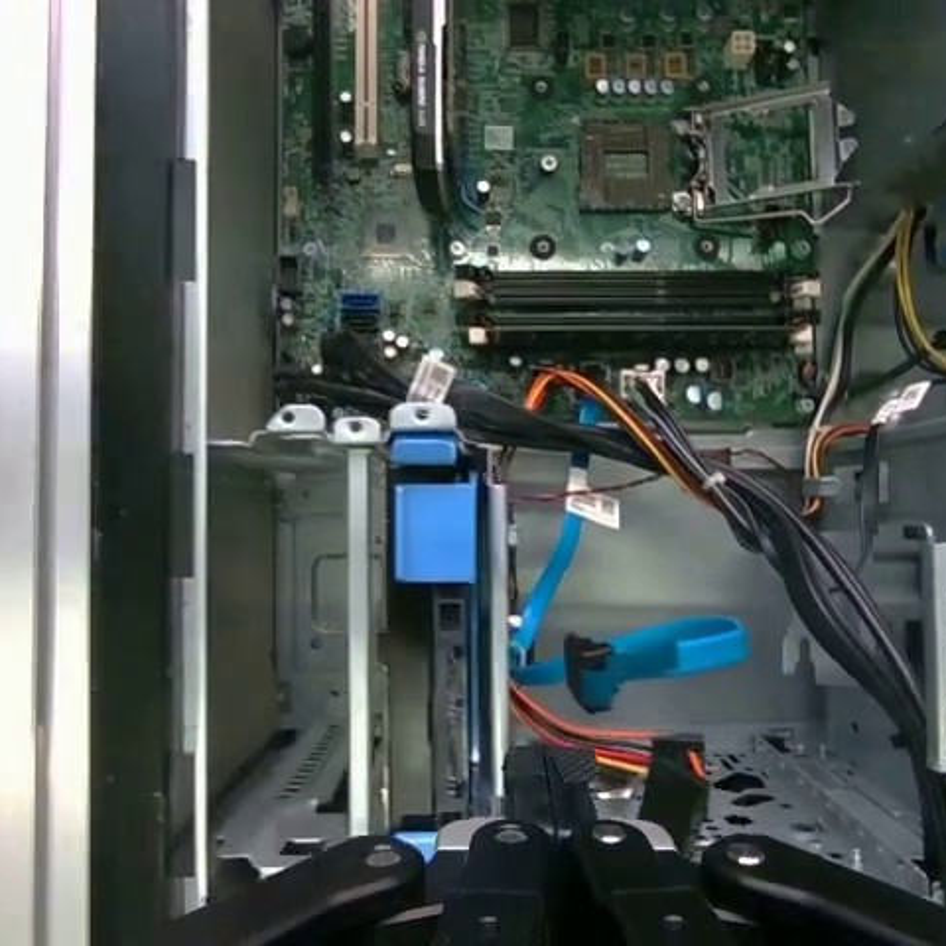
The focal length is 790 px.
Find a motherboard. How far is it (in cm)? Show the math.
Location: (594, 188)
Edge pixels: (280, 206), (830, 214)
Size in the image = sqrt((830 - 280)**2 + (214 - 206)**2) = 550 px
Physical size ~ 24.4 cm
Depth = focal length * physical size / size in the image = 790 * 24.4 / 550 = 35.0 cm
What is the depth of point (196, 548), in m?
0.199
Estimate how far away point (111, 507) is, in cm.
19.2
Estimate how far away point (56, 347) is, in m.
0.370
